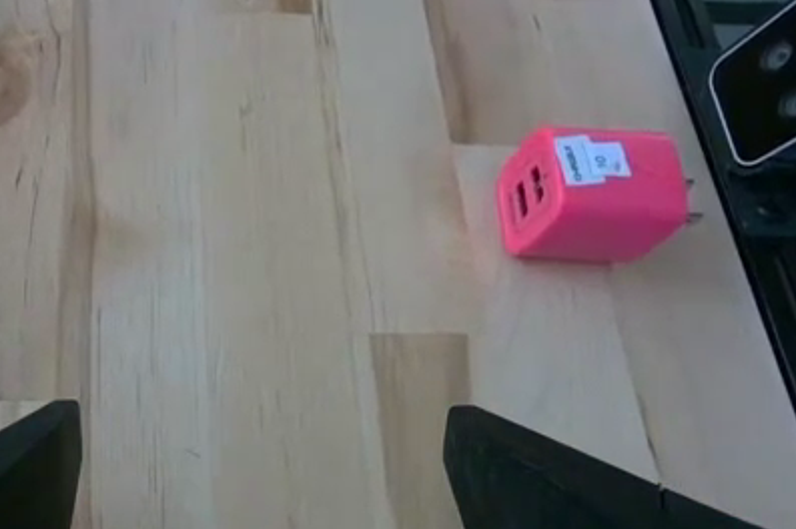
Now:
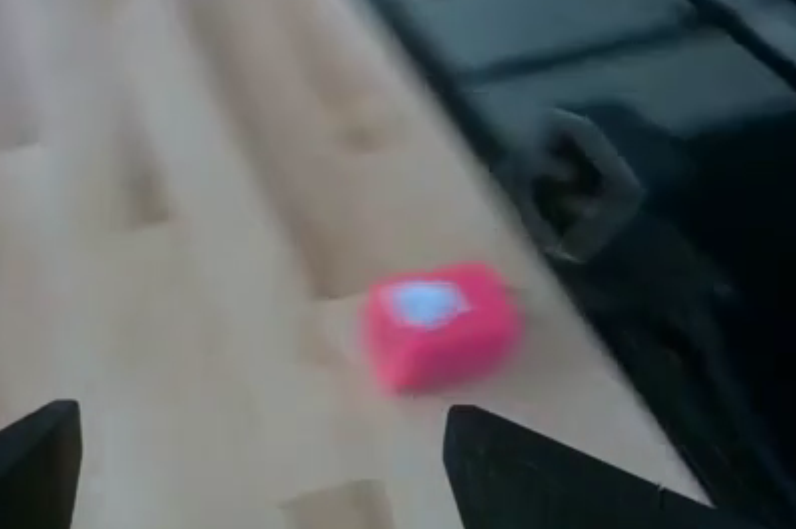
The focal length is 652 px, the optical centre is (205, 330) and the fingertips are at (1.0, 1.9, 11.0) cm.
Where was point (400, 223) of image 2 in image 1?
[564, 83]
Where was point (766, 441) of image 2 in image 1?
out of view
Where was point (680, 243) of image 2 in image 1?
out of view
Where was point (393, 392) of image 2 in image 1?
[516, 257]
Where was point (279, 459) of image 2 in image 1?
[375, 293]
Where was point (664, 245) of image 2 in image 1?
out of view
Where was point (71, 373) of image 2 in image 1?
[170, 149]
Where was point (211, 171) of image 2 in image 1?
out of view
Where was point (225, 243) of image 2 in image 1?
[368, 56]
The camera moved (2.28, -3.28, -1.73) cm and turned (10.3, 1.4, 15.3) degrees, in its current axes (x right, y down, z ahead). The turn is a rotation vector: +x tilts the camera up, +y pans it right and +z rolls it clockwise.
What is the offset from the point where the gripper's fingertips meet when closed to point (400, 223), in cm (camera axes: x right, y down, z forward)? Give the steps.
Match in image 1: (564, 83)
Lens distortion: small
Without the rotation = (564, 83) rotated by (-10.3, -1.4, -15.3) degrees = (466, 134)
Disparity in y = 134 - 223 = -89 px
Pixels from centre = 134 - 330 = -196 px
Depth = (focal length * move down - pixels from centre * move ahead) / disparity = (652 * (-3.28) - (-196) * (-1.73)) / (-89) = (-2138.56 - 339.08) / (-89) = -2477.64 / (-89) = 27.8 cm
Right of the camera = (x - centre x) * depth / focal length = (400 - 205) * 27.8 / 652 = 8.3 cm
Down from the camera = (y - centre y) * depth / focal length = (223 - 330) * 27.8 / 652 = -4.6 cm
From the fingertips = (right, down, depth) - fingertips = (8.3, -4.6, 27.8) - (1.0, 1.9, 11.0) = (7.3, -6.5, 16.8) cm
Would closing now pinch that exact spot? no
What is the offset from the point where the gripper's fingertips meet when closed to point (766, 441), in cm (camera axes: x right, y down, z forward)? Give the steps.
Match in image 1: out of view, so can't triangulate
Estimated depth: about 22.0 cm
Right of the camera: about 19.3 cm
Down from the camera: about 3.8 cm
From the fingertips = (right, down, depth) - fingertips = (19.3, 3.8, 22.0) - (1.0, 1.9, 11.0) = (18.3, 1.9, 11.0) cm
Would closing now pinch that exact spot? no
